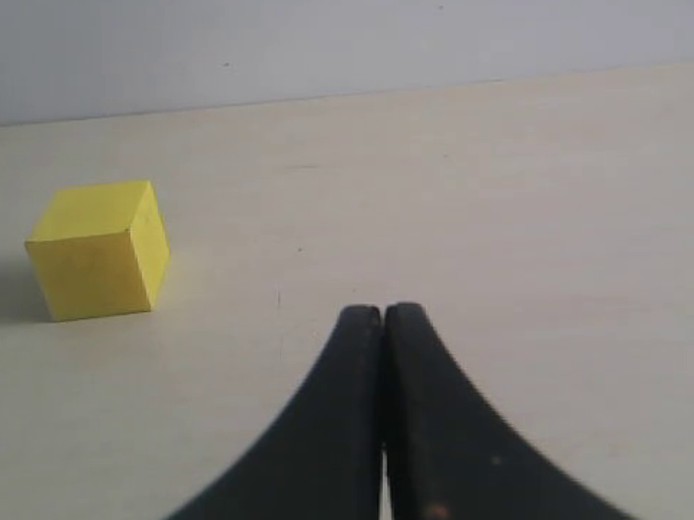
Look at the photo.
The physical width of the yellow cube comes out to eight centimetres.
